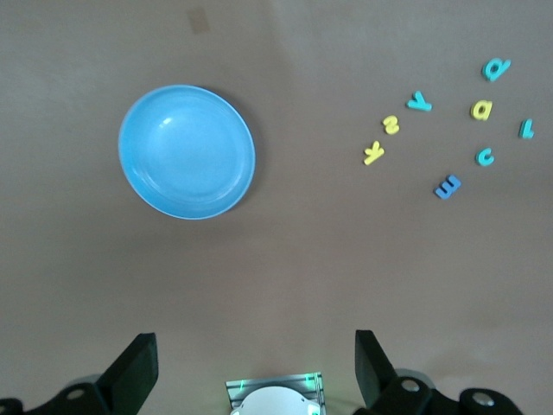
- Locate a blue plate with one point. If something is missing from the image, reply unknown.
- column 187, row 151
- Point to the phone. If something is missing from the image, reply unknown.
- unknown
